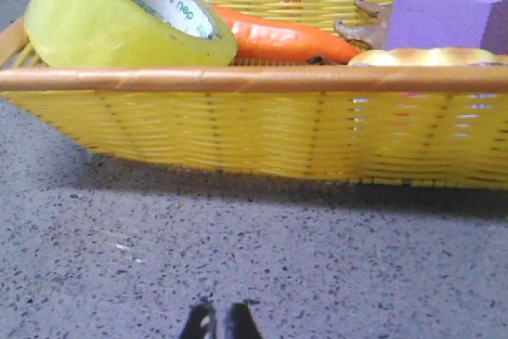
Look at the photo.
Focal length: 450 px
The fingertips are 38 mm off the work surface.
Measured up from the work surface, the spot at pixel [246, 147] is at 28 mm.
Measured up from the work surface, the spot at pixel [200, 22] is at 56 mm.
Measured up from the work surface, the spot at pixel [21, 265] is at 0 mm.
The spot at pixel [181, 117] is 46 mm above the work surface.
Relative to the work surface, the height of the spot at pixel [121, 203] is 0 mm.
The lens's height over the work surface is 135 mm.
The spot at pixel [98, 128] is 33 mm above the work surface.
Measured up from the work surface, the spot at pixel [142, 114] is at 46 mm.
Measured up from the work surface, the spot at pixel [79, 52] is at 61 mm.
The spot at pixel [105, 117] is 43 mm above the work surface.
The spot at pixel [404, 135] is 43 mm above the work surface.
